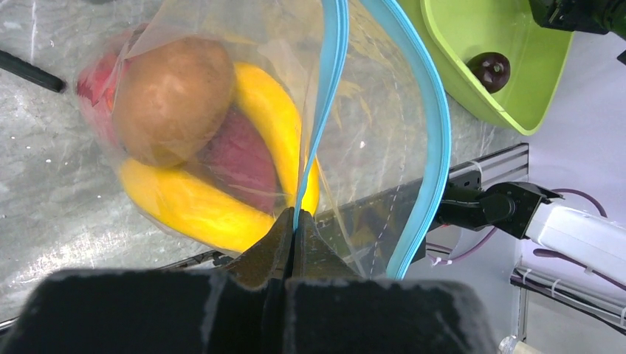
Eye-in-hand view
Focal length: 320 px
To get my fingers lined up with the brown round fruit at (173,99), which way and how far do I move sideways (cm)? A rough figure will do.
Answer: 7 cm to the left
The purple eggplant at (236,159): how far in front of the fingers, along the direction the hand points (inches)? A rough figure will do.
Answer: 3 in
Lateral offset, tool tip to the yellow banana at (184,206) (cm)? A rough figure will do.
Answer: 8 cm to the left
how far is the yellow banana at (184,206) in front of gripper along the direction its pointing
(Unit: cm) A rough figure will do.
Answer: 3 cm
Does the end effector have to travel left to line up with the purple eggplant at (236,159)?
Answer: Yep
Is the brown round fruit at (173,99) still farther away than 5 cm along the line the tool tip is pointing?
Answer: Yep
